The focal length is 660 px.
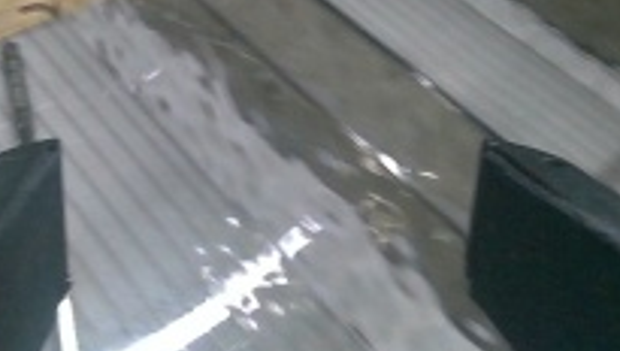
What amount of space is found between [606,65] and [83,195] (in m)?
0.26

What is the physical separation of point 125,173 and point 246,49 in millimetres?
77

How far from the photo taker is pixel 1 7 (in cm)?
26.9

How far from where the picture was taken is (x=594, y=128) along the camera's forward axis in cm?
31.9

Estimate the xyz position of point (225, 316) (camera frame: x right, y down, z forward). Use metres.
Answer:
(-0.029, 0.047, 0.221)

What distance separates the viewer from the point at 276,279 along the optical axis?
0.766 ft

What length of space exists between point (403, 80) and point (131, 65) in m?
0.12

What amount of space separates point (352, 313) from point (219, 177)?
0.228 ft

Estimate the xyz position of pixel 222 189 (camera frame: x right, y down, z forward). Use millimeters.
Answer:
(-34, 5, 249)

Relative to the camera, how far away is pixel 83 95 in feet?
0.86

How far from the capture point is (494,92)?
320mm

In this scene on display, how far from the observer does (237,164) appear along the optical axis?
23.4cm

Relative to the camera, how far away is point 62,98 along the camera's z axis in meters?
0.26

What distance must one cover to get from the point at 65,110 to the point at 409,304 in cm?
15.3

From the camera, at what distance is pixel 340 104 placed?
23.0 cm

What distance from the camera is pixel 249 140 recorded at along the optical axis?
22.2 cm

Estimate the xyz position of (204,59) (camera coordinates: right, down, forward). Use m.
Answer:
(-0.037, -0.040, 0.220)

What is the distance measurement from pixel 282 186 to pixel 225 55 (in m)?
0.05
